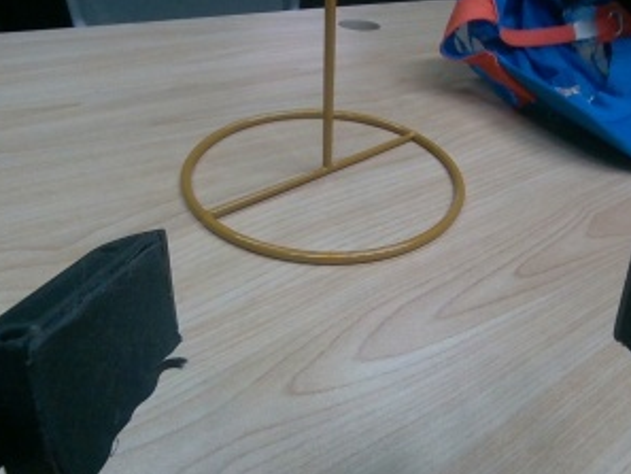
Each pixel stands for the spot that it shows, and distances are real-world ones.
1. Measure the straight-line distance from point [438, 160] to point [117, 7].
1636 millimeters
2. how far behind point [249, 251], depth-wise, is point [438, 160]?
71 millimeters
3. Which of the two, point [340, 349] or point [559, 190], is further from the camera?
point [559, 190]
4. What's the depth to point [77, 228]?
227 millimeters
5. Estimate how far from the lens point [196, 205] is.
237 millimeters
